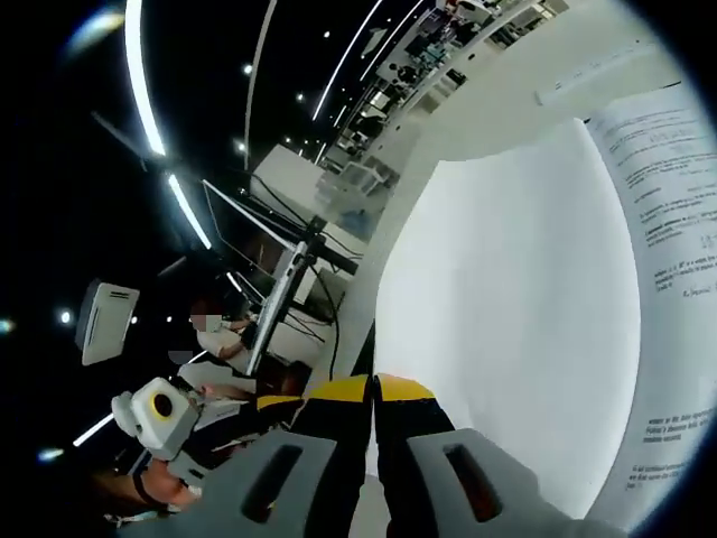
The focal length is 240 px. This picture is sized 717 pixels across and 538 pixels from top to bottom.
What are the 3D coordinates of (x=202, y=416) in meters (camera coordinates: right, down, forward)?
(-0.180, 0.155, 0.176)

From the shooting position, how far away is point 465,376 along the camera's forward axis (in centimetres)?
14.1

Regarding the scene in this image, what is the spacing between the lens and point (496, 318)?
0.143 metres

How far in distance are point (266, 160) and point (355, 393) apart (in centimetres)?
505.1

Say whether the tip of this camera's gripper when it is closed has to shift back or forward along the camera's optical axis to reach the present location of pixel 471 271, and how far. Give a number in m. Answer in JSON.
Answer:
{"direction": "forward", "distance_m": 0.061}

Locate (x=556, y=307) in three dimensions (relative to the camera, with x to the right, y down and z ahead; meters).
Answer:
(0.106, 0.019, 0.101)

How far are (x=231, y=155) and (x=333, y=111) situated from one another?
7.742 feet

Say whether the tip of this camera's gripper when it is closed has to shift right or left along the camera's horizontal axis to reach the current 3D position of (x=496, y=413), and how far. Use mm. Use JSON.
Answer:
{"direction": "right", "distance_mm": 69}

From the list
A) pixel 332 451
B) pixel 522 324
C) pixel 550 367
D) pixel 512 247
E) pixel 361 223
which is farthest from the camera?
pixel 361 223

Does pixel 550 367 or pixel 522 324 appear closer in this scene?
pixel 550 367

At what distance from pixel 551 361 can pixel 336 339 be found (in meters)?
0.349

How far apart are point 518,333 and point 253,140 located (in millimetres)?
4735

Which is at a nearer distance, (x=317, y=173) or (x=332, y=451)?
(x=332, y=451)

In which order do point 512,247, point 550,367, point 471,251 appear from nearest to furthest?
point 550,367 < point 512,247 < point 471,251

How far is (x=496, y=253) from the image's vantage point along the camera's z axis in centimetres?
16.8

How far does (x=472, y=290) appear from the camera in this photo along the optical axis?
6.97 inches

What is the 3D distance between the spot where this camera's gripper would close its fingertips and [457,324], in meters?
0.084

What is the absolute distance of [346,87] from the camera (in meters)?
3.891

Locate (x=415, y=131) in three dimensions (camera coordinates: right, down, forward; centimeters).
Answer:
(48.4, -144.9, 206.0)

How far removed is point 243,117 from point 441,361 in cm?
406.5

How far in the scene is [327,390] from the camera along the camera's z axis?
9.1 centimetres

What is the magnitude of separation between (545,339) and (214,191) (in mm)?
513

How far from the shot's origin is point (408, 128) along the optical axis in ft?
6.740

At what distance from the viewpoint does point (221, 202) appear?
395mm

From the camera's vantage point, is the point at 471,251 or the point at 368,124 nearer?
the point at 471,251

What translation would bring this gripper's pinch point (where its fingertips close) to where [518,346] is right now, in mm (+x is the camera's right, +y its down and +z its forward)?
(85, -19, -11)

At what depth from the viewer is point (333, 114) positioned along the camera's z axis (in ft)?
13.759
